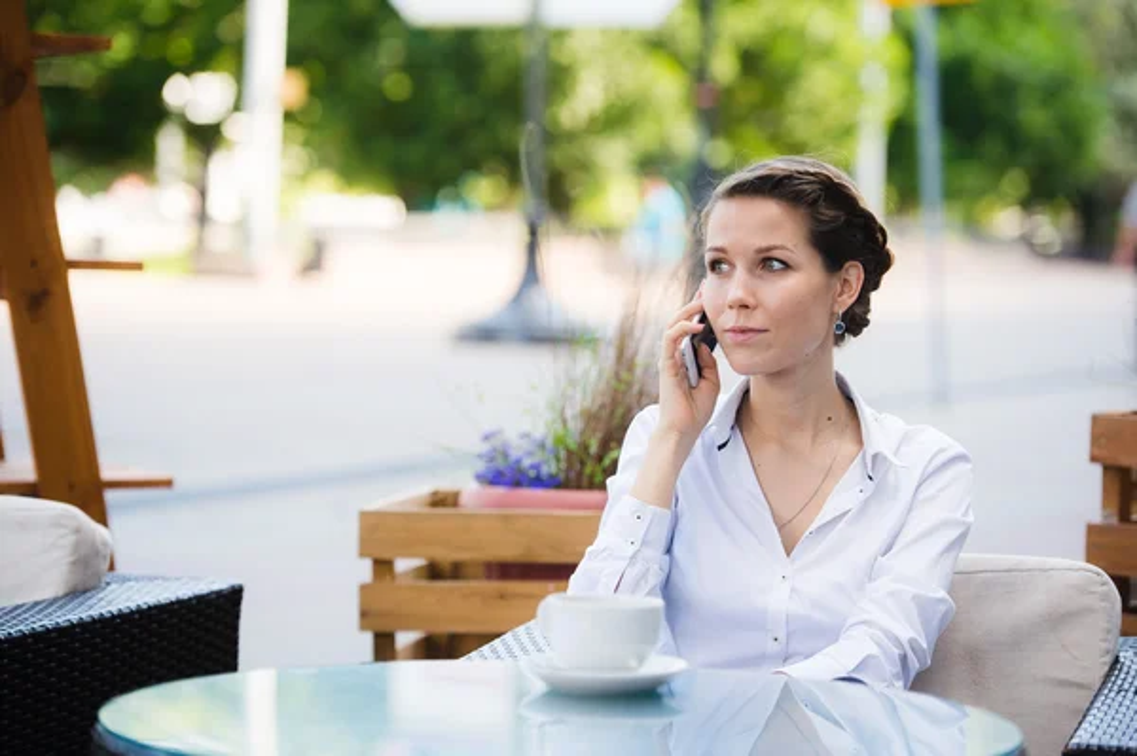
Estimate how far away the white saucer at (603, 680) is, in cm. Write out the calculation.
Opposite edges: (523, 668), (687, 668)
Real size ≈ 20.5 cm
Size in the image = 687 − 523 = 164 px
Focal length ≈ 2880 px
Depth = focal length × real size ÷ size in the image = 2880 × 20.5 ÷ 164 = 360.0 cm
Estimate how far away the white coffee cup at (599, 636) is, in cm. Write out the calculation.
Opposite edges: (536, 620), (663, 624)
Real size ≈ 15.9 cm
Size in the image = √((663 − 536)² + (624 − 620)²) = 127 px
Depth = focal length × real size ÷ size in the image = 2880 × 15.9 ÷ 127 = 360.6 cm
